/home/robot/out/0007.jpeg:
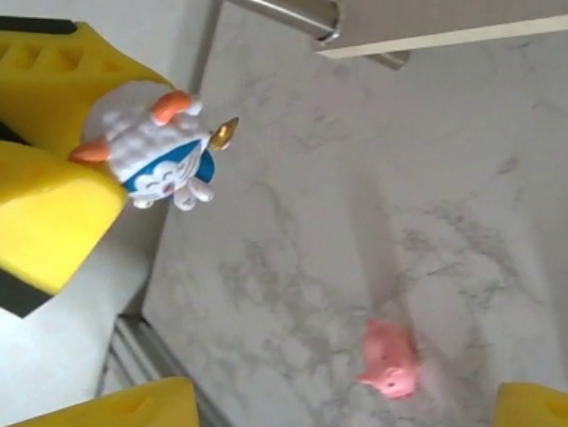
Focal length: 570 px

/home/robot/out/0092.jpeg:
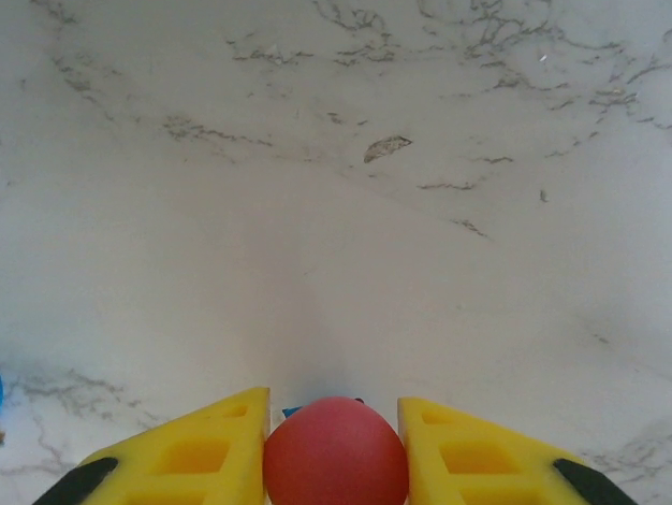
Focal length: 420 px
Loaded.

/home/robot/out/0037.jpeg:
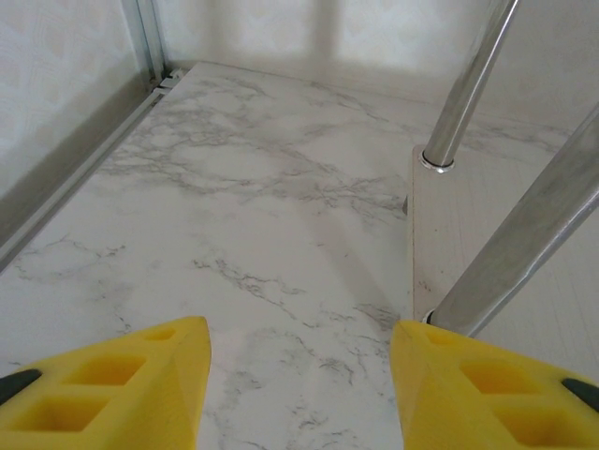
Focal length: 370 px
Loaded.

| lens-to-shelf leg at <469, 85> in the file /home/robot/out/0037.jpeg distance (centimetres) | 25.9 |
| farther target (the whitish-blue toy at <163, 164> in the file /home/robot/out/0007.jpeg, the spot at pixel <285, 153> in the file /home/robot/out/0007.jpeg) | spot at pixel <285, 153> in the file /home/robot/out/0007.jpeg |
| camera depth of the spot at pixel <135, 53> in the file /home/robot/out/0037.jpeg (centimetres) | 51.7 |
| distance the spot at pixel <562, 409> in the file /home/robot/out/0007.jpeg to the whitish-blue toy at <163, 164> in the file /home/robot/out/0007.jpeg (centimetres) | 10.0 |
